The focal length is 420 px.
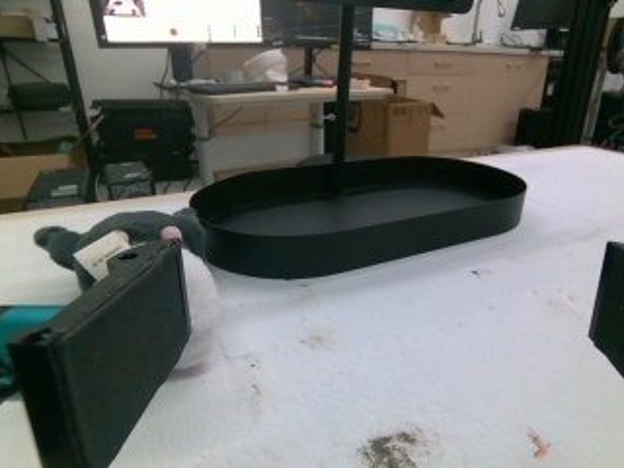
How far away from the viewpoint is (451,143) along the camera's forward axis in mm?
2835

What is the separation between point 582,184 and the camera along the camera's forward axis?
0.47m

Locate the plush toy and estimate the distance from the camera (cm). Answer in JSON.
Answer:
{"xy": [137, 227], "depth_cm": 21.4}

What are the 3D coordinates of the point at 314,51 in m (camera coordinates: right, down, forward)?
(0.016, -0.831, 1.929)

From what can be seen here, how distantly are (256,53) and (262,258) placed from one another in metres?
1.82

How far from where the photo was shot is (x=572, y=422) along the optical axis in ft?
0.53

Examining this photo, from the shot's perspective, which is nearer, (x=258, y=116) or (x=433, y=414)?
(x=433, y=414)

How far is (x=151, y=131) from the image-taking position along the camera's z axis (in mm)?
2445

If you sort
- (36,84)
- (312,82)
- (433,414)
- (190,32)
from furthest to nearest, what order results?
(36,84), (312,82), (190,32), (433,414)

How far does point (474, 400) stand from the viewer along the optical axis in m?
0.17

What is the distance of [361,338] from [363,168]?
0.843 ft

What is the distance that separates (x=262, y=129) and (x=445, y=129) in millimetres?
1210

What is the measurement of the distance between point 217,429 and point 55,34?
289.8 cm

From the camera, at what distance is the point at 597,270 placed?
0.902ft

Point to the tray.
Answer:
(363, 217)

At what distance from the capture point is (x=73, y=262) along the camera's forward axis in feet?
0.76

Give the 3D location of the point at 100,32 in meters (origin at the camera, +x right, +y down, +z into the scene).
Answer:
(-0.682, -0.655, 1.425)

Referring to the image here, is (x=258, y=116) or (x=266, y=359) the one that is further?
(x=258, y=116)

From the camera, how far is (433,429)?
16.0 centimetres
